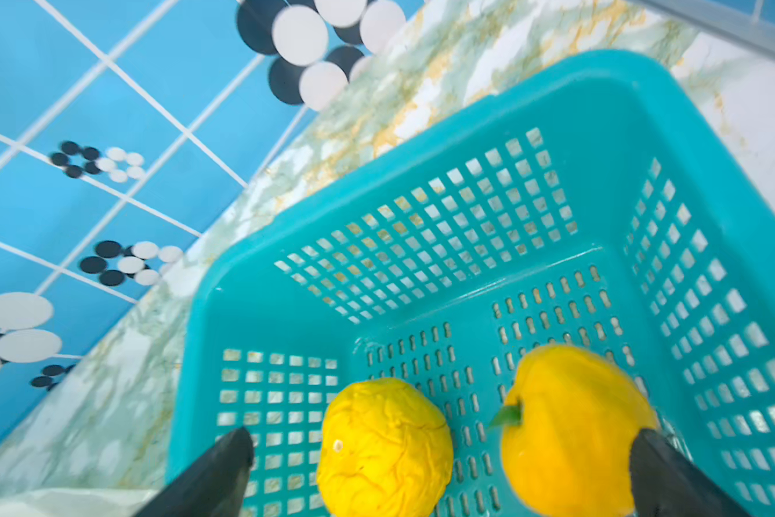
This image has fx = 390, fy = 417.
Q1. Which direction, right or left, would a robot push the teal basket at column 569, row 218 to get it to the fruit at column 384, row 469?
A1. left

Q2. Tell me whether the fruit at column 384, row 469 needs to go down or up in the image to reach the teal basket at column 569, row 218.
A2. up

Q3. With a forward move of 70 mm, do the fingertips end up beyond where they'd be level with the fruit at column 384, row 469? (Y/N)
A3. Y

